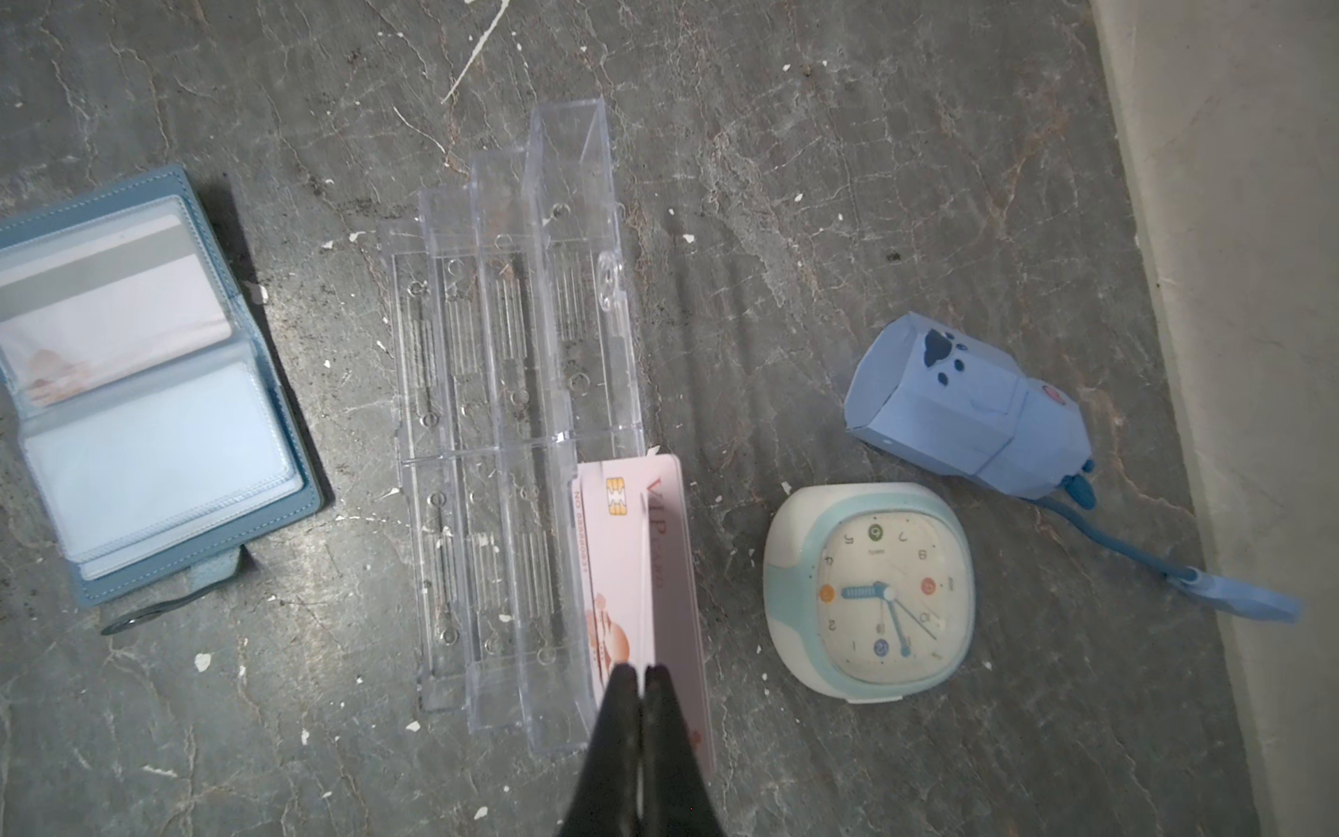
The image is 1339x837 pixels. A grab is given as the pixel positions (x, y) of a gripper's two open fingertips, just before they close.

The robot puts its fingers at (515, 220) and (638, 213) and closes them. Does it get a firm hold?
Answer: No

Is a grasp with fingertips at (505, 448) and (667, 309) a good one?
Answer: Yes

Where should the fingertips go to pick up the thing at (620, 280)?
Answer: [[523, 405], [664, 384]]

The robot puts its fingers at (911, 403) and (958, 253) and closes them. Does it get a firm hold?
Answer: No

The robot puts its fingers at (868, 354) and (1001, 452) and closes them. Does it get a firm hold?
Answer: No

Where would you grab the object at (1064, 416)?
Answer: [[918, 487], [966, 329]]

